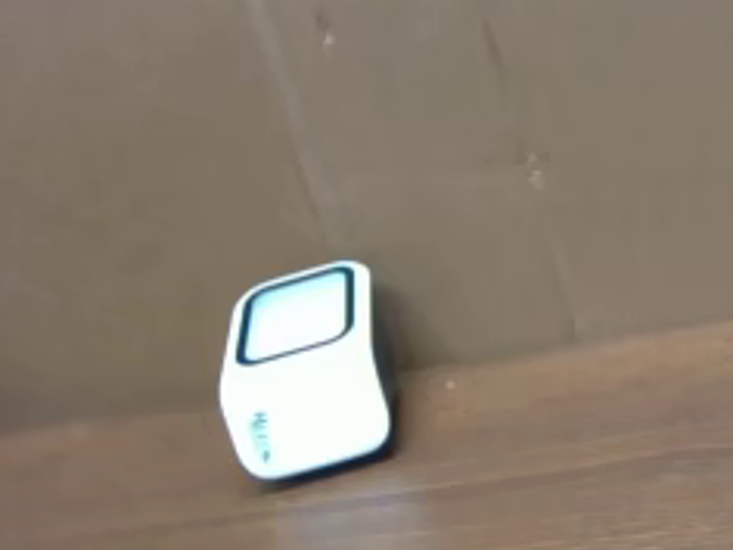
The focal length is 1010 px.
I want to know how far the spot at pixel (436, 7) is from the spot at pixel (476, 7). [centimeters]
2.4 cm
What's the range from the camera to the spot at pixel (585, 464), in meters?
0.496 m
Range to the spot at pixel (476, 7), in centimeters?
59.0 cm
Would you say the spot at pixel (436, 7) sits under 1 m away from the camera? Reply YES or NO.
YES
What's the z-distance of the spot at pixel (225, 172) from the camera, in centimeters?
69.8 cm
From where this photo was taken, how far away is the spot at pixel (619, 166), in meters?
0.593 m
